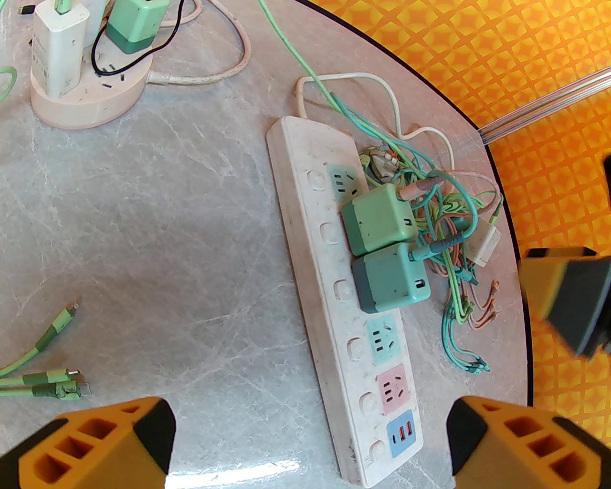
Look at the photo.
Query: Side offset from my fingertips to the round pink socket hub at column 86, row 102?
[a] 12.4 cm to the right
[b] 12.4 cm to the left
Result: [b] 12.4 cm to the left
Query: Would the round pink socket hub at column 86, row 102 remain out ahead of the end effector after it moves 7 cm forward?
[a] Yes
[b] No
Result: [a] Yes
Query: vertical offset, wrist-cam image, gripper line to the round pink socket hub at column 86, row 102
[a] 10.1 cm up
[b] 10.1 cm down
Result: [a] 10.1 cm up
